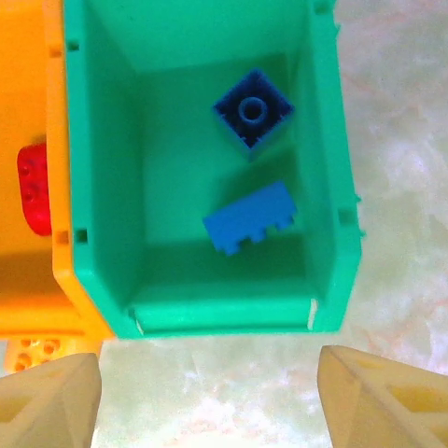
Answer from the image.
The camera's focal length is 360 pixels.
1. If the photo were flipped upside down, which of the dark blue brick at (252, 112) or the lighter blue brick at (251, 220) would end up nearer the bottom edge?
the dark blue brick
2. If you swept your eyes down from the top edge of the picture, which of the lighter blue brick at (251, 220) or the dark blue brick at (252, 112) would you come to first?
the dark blue brick
